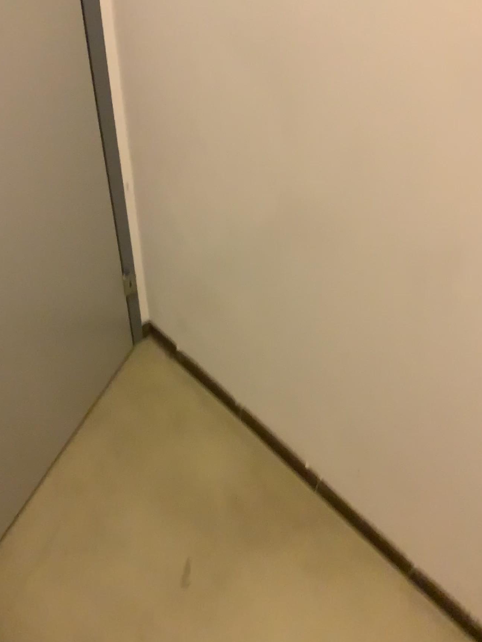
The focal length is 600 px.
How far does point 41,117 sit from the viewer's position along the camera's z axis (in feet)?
3.19

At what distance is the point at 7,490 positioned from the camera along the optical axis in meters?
1.26

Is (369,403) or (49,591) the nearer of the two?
(369,403)

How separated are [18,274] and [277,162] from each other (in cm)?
49

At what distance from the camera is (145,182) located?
4.12 ft

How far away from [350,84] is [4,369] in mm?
773

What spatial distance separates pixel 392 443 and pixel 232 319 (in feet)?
1.38

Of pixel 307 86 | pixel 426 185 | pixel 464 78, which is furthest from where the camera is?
pixel 307 86

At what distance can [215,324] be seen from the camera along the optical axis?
4.48ft

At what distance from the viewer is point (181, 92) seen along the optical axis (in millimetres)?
1016

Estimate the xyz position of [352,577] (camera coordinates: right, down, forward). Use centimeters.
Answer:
(23, 53, 126)

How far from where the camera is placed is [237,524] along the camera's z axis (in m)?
1.33

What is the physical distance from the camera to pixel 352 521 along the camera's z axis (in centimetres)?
132

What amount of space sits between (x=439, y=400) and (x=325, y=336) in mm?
231

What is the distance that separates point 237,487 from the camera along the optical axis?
4.53 feet

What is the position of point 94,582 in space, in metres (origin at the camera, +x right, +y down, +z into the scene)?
(-0.30, 0.53, 1.23)

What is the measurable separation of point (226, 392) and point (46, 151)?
2.39ft

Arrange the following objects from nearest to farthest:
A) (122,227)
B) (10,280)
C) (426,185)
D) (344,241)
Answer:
1. (426,185)
2. (344,241)
3. (10,280)
4. (122,227)

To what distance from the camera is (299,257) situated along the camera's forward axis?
1011 millimetres

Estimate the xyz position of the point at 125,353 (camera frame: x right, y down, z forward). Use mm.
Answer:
(-313, 87, 1625)

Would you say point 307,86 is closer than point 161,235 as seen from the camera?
Yes

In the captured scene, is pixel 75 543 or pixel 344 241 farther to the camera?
pixel 75 543

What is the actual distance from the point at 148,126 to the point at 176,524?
84 cm
